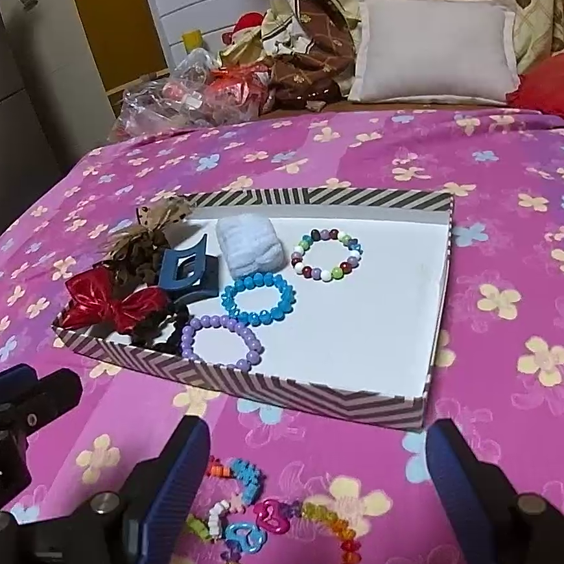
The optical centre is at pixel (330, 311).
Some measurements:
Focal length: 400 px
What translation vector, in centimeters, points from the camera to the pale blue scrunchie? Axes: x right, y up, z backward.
-5.6, 6.5, -34.1
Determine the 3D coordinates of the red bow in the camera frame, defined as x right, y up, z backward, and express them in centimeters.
-19.4, 1.9, -33.5
